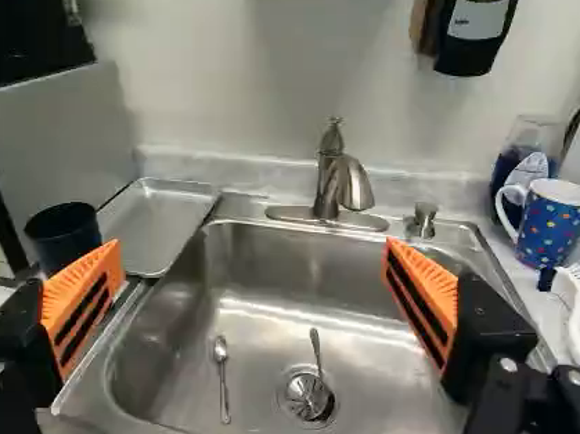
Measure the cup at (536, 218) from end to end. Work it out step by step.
True size ≈ 14.8 cm
Edge pixels: (517, 257), (556, 180)
Size in pixels = √((556 − 517)² + (257 − 180)²) = 86 px
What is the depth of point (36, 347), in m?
0.111
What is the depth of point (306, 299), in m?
0.724
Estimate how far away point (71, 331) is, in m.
0.131
